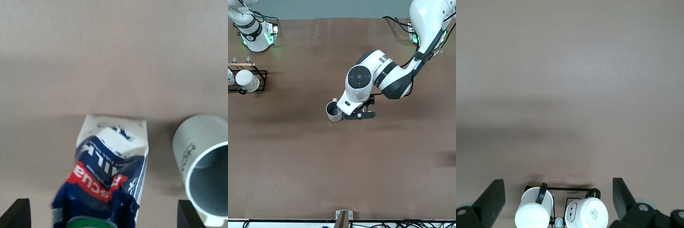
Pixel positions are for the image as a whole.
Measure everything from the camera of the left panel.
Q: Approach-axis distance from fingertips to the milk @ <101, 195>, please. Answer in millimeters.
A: 7 millimeters
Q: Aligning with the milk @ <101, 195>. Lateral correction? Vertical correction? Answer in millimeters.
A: Left by 2 millimeters and up by 10 millimeters
